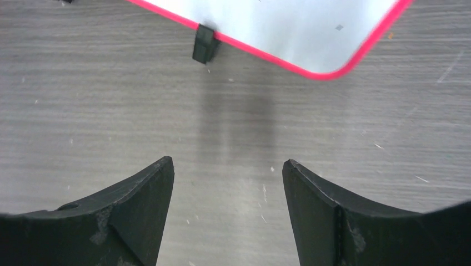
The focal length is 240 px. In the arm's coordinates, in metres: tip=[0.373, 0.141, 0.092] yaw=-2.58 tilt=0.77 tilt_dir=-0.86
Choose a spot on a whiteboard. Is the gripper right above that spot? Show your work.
Whiteboard: at (312, 35)
Spot straight below the gripper: (240, 145)
Error right in the image ≈ 0.060 m
Error up in the image ≈ 0.095 m
Image right, in the arm's axes = (cos(yaw), sin(yaw)) = (cos(-2.58), sin(-2.58)) = (-0.846, -0.533)
Image up, in the arm's axes = (-sin(yaw), cos(yaw)) = (0.533, -0.846)
Move = error right × image right + error up × image up = 0.060 × (-0.846, -0.533) + 0.095 × (0.533, -0.846) = (0.000, -0.112) m
Target = tip + move = (0.373, 0.141) + (0.000, -0.112) = (0.373, 0.029) m
Length of the move = √(0.000² + (-0.112)²) = 0.112 m
Lined up (within 0.02 m)? 0.112 ≥ 0.02, so no
